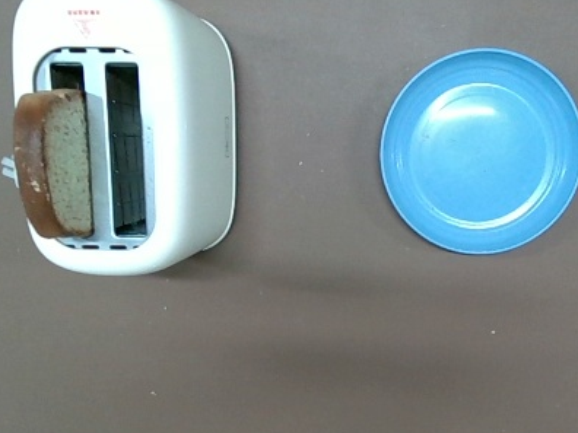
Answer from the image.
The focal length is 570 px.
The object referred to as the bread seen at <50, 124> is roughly 9.7 cm long.
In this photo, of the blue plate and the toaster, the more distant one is the blue plate.
